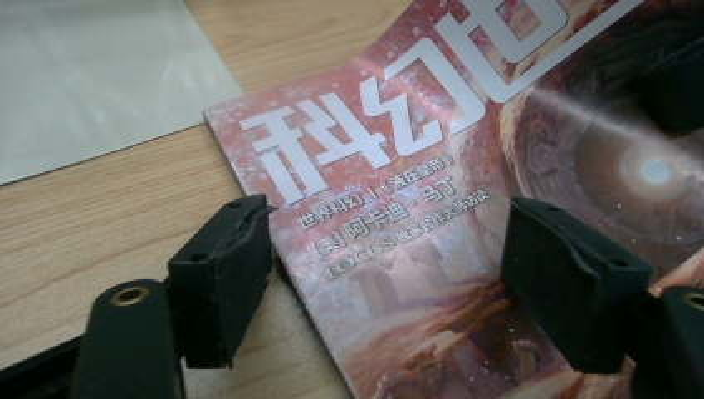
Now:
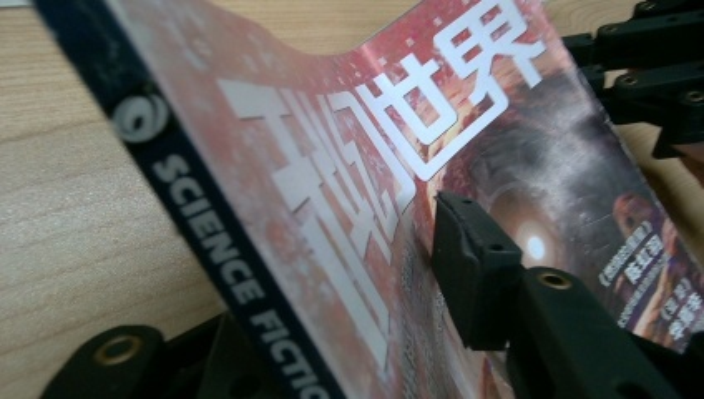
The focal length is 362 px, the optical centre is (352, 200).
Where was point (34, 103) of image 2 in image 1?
[83, 241]
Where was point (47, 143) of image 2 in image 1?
[86, 278]
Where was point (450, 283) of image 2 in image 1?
on the gripper
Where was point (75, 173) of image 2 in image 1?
hidden
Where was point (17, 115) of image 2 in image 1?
[67, 255]
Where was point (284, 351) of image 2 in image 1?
moved
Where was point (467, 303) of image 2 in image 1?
on the gripper
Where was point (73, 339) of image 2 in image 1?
out of view
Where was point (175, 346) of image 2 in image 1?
on the gripper
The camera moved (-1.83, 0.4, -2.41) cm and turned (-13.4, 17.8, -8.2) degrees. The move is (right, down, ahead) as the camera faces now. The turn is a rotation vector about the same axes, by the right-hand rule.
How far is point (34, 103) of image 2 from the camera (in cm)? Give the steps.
In image 1: (83, 241)
Lens distortion: small
Without the rotation = (83, 241) rotated by (13.4, -17.8, 8.2) degrees = (-159, 90)
Shift in x = -159 - 34 = -193 px
Pixels from centre = -159 - 352 = -511 px
Depth = (focal length * move right - pixels from centre * move ahead) / shift = (362 * (-1.83) - (-511) * (-2.41)) / (-193) = (-662.46 - 1231.51) / (-193) = -1893.97 / (-193) = 9.8 cm
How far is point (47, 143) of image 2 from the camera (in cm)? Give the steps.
In image 1: (86, 278)
Lens distortion: small
Without the rotation = (86, 278) rotated by (13.4, -17.8, 8.2) degrees = (-148, 142)
Shift in x = -148 - 47 = -195 px
Pixels from centre = -148 - 352 = -500 px
Depth = (focal length * move right - pixels from centre * move ahead) / shift = (362 * (-1.83) - (-500) * (-2.41)) / (-195) = (-662.46 - 1205) / (-195) = -1867.46 / (-195) = 9.6 cm
